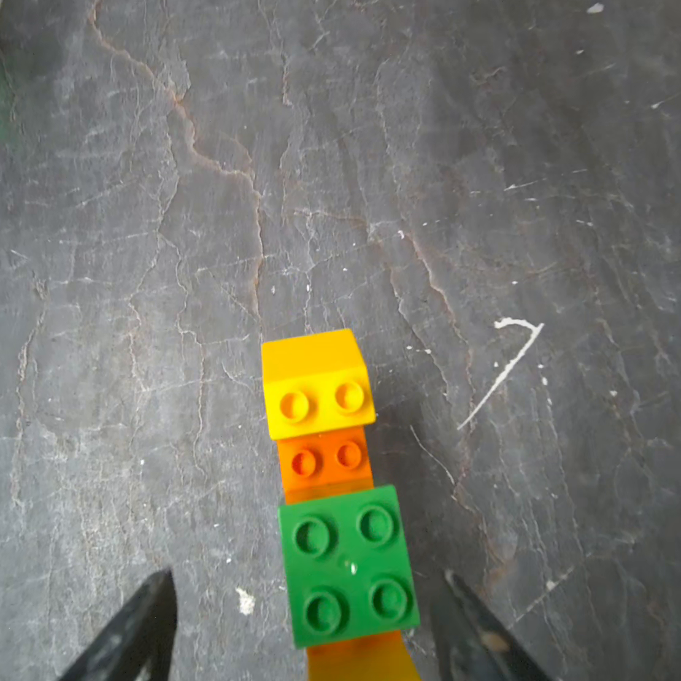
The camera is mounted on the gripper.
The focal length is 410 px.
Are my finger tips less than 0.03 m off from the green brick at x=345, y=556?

yes

